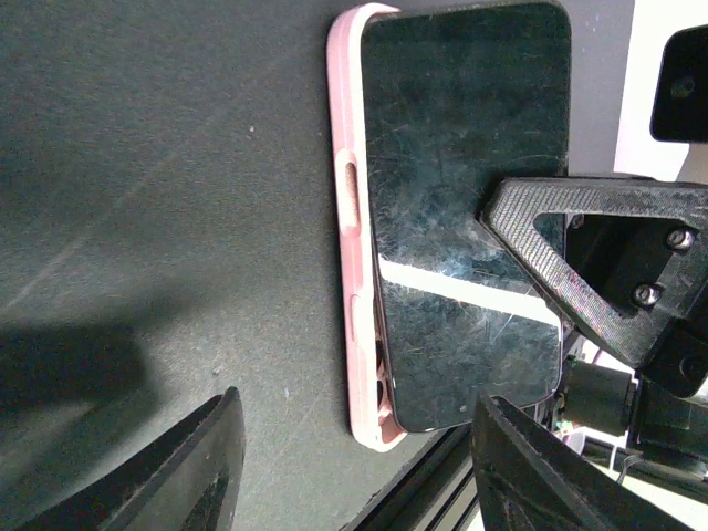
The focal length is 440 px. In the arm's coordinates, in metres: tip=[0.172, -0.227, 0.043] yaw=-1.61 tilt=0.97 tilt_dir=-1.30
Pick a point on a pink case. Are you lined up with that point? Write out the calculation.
Pink case: at (374, 428)
Going straight down, the gripper lands at: (245, 374)
Gap right in the image ≈ 0.047 m
Gap up in the image ≈ -0.036 m
Image right, in the arm's axes = (cos(yaw), sin(yaw)) = (cos(-1.61), sin(-1.61)) = (-0.039, -0.999)
Image up, in the arm's axes = (-sin(yaw), cos(yaw)) = (0.999, -0.039)
Move = gap right × image right + gap up × image up = 0.047 × (-0.039, -0.999) + (-0.036) × (0.999, -0.039) = (-0.038, -0.046) m
New position = tip + move = (0.172, -0.227) + (-0.038, -0.046) = (0.134, -0.273) m
Distance to move = √((-0.038)² + (-0.046)²) = 0.060 m
Lined up (within 0.02 m)? 0.060 ≥ 0.02, so no
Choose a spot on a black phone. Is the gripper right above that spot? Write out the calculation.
Black phone: at (468, 85)
Going straight down, the gripper lands at: (245, 374)
Gap right in the image ≈ 0.061 m
Gap up in the image ≈ 0.080 m
Image right, in the arm's axes = (cos(yaw), sin(yaw)) = (cos(-1.61), sin(-1.61)) = (-0.039, -0.999)
Image up, in the arm's axes = (-sin(yaw), cos(yaw)) = (0.999, -0.039)
Move = gap right × image right + gap up × image up = 0.061 × (-0.039, -0.999) + 0.080 × (0.999, -0.039) = (0.078, -0.064) m
New position = tip + move = (0.172, -0.227) + (0.078, -0.064) = (0.250, -0.291) m
Distance to move = √(0.078² + (-0.064)²) = 0.101 m
Lined up (within 0.02 m)? 0.101 ≥ 0.02, so no
